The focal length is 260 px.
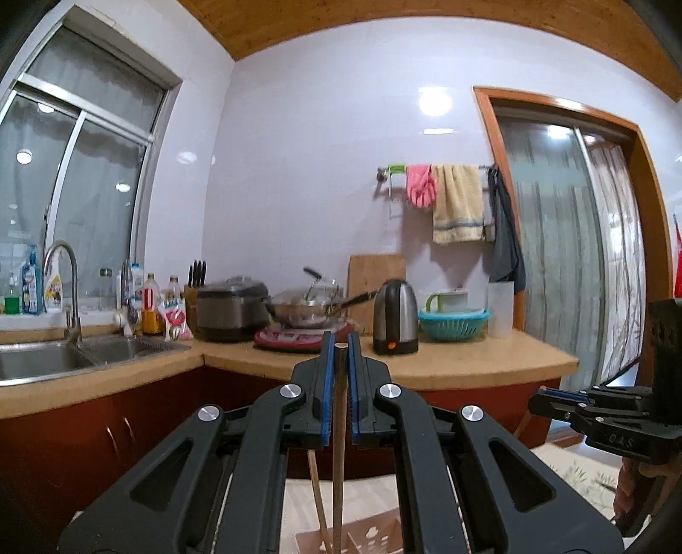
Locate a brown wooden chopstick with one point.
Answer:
[339,448]

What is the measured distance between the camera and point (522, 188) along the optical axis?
1.217 meters

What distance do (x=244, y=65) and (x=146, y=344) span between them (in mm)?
2118

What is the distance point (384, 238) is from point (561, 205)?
46.29 inches

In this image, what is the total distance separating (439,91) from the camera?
1.129 m

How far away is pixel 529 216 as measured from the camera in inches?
47.63

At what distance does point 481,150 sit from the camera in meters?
1.065

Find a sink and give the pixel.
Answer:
(64,354)

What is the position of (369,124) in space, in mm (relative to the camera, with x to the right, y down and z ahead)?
(146, -796, 1225)

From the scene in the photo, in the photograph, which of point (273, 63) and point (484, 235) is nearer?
point (484, 235)

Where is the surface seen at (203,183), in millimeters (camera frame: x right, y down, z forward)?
(-895, -596, 1458)

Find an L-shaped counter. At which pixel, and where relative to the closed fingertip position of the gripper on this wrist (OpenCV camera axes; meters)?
(469, 362), offset (0.342, 0.200, 0.487)

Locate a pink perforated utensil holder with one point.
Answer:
(362,539)

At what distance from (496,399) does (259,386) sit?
65.6 centimetres

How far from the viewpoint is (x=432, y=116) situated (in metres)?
1.138

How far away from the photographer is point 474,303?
3.483 ft

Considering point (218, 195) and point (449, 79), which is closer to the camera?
point (449, 79)

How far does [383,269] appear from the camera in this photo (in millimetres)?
1148

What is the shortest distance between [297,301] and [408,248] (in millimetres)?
568

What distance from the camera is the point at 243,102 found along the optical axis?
1481mm

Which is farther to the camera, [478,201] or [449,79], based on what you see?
[449,79]
